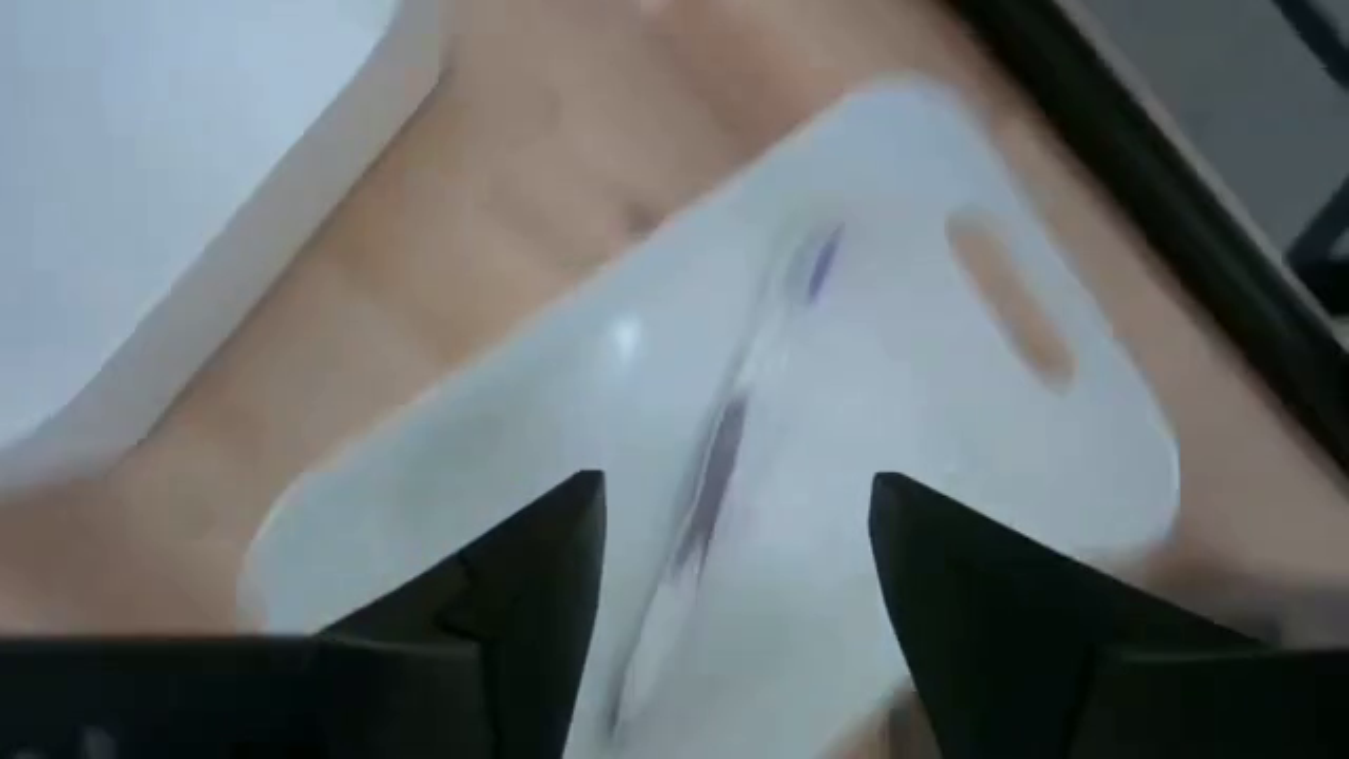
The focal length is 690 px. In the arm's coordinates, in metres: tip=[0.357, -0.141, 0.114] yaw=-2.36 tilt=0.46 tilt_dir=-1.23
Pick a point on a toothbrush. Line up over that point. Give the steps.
Toothbrush: pixel (789, 296)
Where the gripper would land: (633, 458)
Gap right in the image ≈ 0.053 m
Gap up in the image ≈ 0.055 m
Image right, in the arm's axes = (cos(yaw), sin(yaw)) = (cos(-2.36), sin(-2.36)) = (-0.710, -0.704)
Image up, in the arm's axes = (-sin(yaw), cos(yaw)) = (0.704, -0.710)
Move = gap right * image right + gap up * image up = 0.053 * (-0.710, -0.704) + 0.055 * (0.704, -0.710) = (0.001, -0.076) m
New position = tip + move = (0.357, -0.141) + (0.001, -0.076) = (0.358, -0.217) m
Length of the move = sqrt(0.001^2 + (-0.076)^2) = 0.076 m
Lined up before moving (within 0.02 m)? 0.076 >= 0.02, so no
